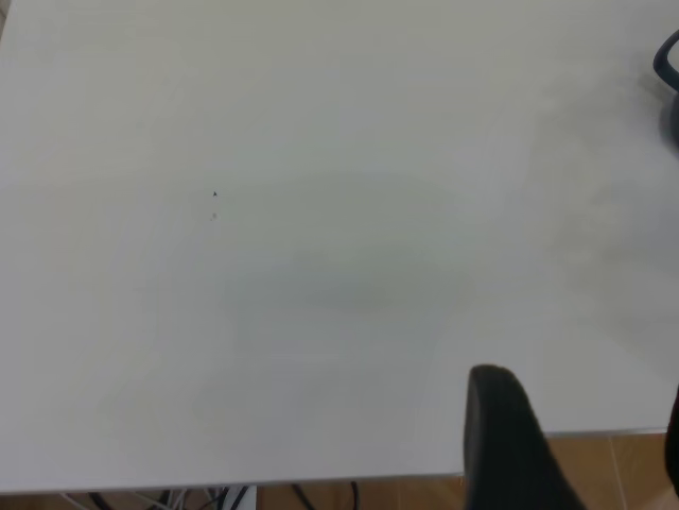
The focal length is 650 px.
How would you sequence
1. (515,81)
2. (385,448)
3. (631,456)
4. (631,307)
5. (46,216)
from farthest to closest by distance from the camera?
(631,456), (515,81), (46,216), (631,307), (385,448)

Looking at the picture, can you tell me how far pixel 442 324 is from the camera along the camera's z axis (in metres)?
0.503

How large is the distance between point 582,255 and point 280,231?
0.246 m

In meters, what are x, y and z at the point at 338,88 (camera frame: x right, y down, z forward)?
(-0.007, -0.161, 0.604)

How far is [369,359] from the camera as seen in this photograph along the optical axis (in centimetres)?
49.2

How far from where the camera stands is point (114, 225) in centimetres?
54.7

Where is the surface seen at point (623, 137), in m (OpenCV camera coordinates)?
(0.241, -0.109, 0.573)

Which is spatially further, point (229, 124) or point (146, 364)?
point (229, 124)

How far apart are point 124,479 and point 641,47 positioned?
0.579 m

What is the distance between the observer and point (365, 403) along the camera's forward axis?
1.569 feet

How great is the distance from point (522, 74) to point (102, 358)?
44.0cm

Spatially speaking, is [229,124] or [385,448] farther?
[229,124]

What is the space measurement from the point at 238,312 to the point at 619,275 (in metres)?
0.302

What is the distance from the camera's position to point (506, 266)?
0.523 metres

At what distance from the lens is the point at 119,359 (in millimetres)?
497

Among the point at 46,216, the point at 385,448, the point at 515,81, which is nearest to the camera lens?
the point at 385,448

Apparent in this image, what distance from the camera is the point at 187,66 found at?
61.8cm

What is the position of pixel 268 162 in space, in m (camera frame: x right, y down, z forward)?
(-0.068, -0.089, 0.571)

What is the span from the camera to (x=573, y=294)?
51.1 cm

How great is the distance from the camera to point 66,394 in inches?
19.16

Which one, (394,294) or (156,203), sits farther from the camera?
(156,203)

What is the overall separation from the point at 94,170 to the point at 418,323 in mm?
310

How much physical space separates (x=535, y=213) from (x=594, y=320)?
101 mm
